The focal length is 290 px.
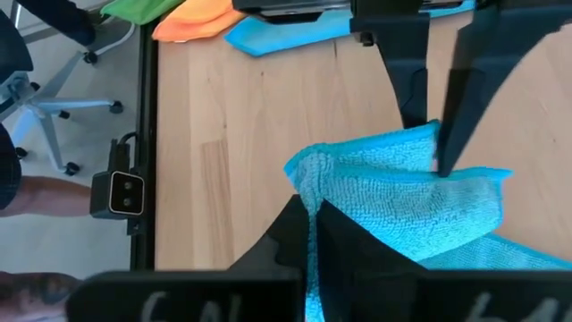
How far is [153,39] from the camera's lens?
402mm

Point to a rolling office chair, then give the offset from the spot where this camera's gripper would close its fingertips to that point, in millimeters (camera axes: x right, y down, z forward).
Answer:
(54, 80), offset (-1322, -474, 1507)

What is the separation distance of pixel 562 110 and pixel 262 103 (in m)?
0.289

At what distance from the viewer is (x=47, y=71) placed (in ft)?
5.732

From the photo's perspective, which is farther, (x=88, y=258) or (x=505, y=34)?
(x=88, y=258)

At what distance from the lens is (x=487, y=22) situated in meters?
0.114

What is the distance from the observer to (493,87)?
0.120m

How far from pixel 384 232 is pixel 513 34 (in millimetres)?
90

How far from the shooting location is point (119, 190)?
0.979 ft

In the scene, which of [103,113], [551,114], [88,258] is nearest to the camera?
[551,114]

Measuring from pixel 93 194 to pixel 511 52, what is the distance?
345 millimetres

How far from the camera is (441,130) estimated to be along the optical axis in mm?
135

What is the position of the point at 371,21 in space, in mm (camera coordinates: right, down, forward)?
(35, -57, 115)

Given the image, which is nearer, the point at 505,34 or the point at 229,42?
the point at 505,34

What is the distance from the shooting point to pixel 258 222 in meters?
0.300

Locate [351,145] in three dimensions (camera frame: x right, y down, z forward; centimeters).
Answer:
(2.9, -0.7, 12.4)

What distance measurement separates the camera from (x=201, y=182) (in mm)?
328

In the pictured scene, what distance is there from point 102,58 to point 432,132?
77.93 inches
